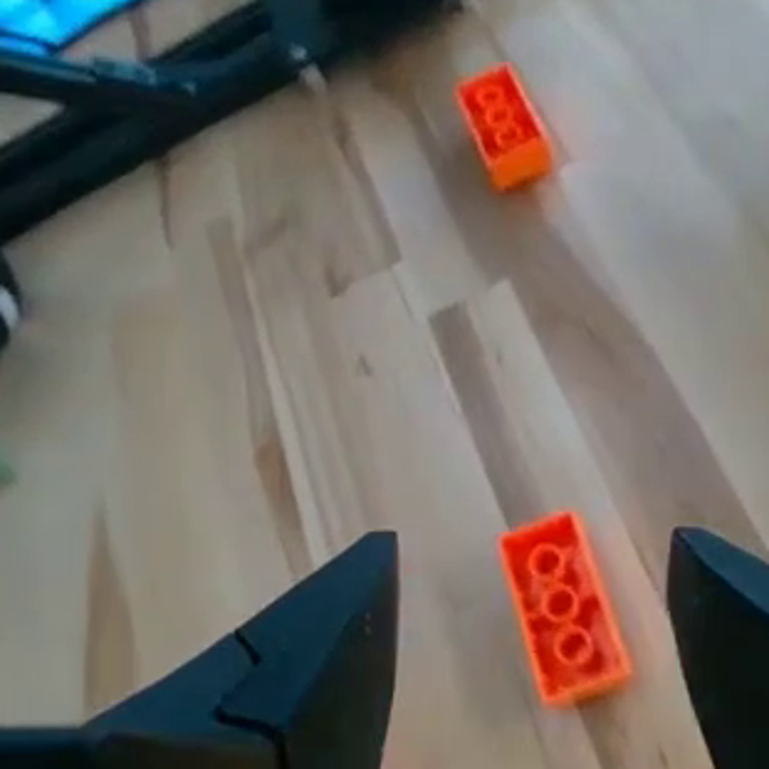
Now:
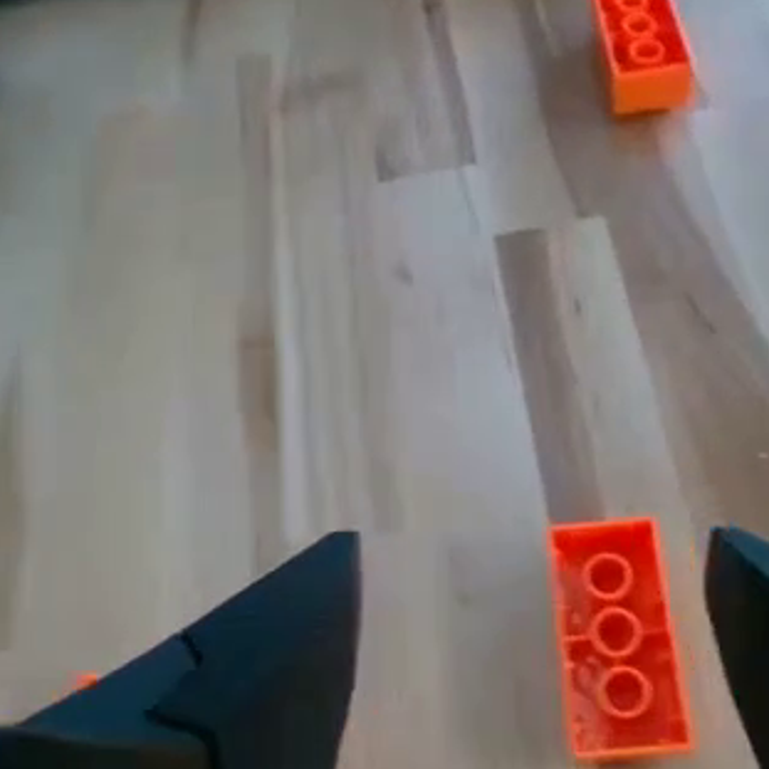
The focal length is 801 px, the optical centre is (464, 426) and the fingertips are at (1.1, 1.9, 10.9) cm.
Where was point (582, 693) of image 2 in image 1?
[544, 654]
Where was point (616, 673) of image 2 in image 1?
[565, 633]
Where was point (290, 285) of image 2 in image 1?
[283, 399]
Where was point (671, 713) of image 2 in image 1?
[609, 651]
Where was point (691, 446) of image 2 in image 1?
[604, 447]
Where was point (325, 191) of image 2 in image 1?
[293, 317]
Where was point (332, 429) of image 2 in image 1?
[337, 503]
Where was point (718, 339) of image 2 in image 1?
[612, 354]
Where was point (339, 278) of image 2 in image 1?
[318, 383]
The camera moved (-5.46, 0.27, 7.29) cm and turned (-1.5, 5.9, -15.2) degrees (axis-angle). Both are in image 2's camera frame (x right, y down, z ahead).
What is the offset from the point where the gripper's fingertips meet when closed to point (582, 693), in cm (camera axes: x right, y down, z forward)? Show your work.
Match in image 1: (544, 654)
Lens distortion: small
Corrected for the turn = (544, 654) rotated by (1.5, -5.9, 15.2) degrees = (403, 633)
Parallax in x = 403 - 582 = -179 px
Pixels from centre = 403 - 464 = -61 px
Depth = (focal length * move right - pixels from centre * move ahead) / parallax = (801 * (-5.46) - (-61) * 7.29) / (-179) = (-4373.46 - (-444.69)) / (-179) = -3928.77 / (-179) = 21.9 cm
Right of the camera = (x - centre x) * depth / focal length = (582 - 464) * 21.9 / 801 = 3.2 cm
Down from the camera = (y - centre y) * depth / focal length = (693 - 426) * 21.9 / 801 = 7.3 cm
From the fingertips = (right, down, depth) - fingertips = (3.2, 7.3, 21.9) - (1.1, 1.9, 10.9) = (2.1, 5.4, 11.0) cm
If I closed now, would that point be between the fingertips? no
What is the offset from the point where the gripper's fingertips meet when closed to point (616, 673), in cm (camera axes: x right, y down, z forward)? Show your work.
Match in image 1: (565, 633)
Lens distortion: small
Corrected for the turn = (565, 633) rotated by (1.5, -5.9, 15.2) degrees = (428, 618)
Parallax in x = 428 - 616 = -188 px
Pixels from centre = 428 - 464 = -36 px
Depth = (focal length * move right - pixels from centre * move ahead) / parallax = (801 * (-5.46) - (-36) * 7.29) / (-188) = (-4373.46 - (-262.44)) / (-188) = -4111.02 / (-188) = 21.9 cm
Right of the camera = (x - centre x) * depth / focal length = (616 - 464) * 21.9 / 801 = 4.2 cm
Down from the camera = (y - centre y) * depth / focal length = (673 - 426) * 21.9 / 801 = 6.8 cm
From the fingertips = (right, down, depth) - fingertips = (4.2, 6.8, 21.9) - (1.1, 1.9, 10.9) = (3.1, 4.9, 11.0) cm
If I closed now, would that point be between the fingertips? no
